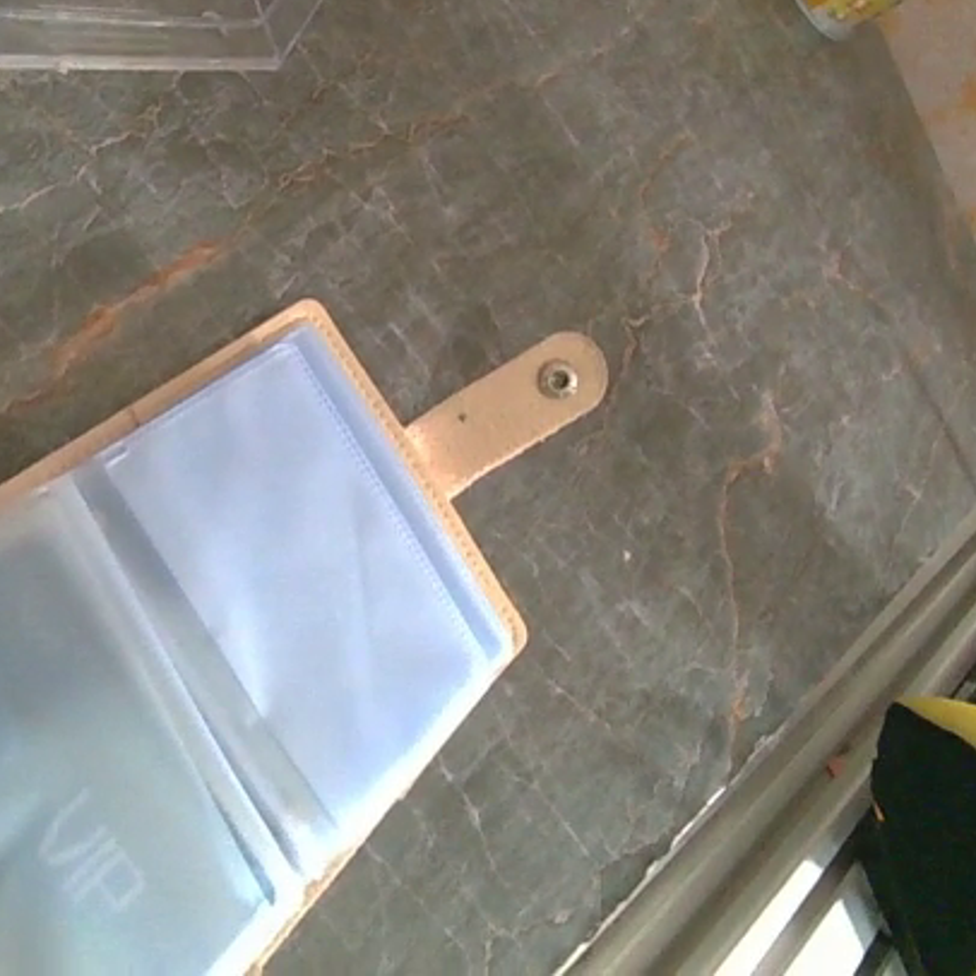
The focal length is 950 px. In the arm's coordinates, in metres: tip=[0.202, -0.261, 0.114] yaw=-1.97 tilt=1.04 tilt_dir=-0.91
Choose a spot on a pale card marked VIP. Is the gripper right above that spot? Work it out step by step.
Pale card marked VIP: pixel (44, 784)
Where the gripper would land: (54, 771)
Offset right in the image: about -0.001 m
Offset up in the image: about -0.002 m
Image right, in the arm's axes = (cos(yaw), sin(yaw)) = (cos(-1.97), sin(-1.97)) = (-0.389, -0.921)
Image up, in the arm's axes = (-sin(yaw), cos(yaw)) = (0.921, -0.389)
Move = offset right * image right + offset up * image up = -0.001 * (-0.389, -0.921) + (-0.002) * (0.921, -0.389) = (-0.001, 0.002) m
New position = tip + move = (0.202, -0.261) + (-0.001, 0.002) = (0.201, -0.259) m
Distance to move = sqrt((-0.001)^2 + 0.002^2) = 0.002 m
Lined up (within 0.02 m)? 0.002 < 0.02, so yes
